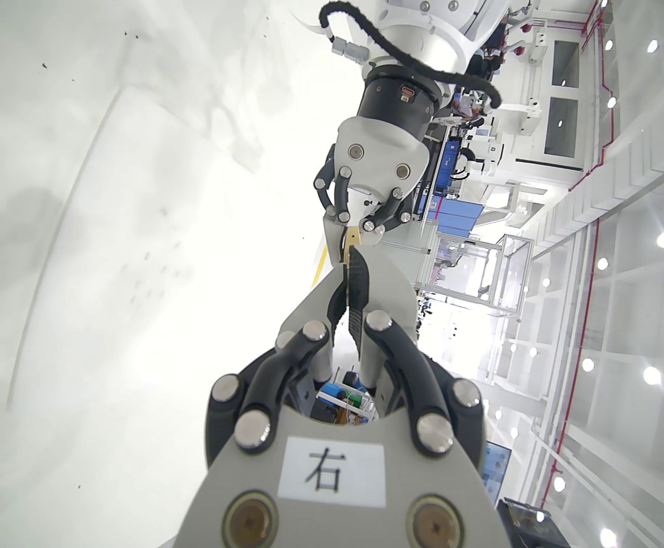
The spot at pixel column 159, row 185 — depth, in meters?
Roughly 0.240 meters
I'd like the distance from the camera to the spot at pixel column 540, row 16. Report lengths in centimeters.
Roughly 521.7 centimeters
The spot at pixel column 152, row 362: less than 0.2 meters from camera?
No
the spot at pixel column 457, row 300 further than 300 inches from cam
No
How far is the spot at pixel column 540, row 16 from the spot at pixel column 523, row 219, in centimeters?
Roughly 525.1 centimeters
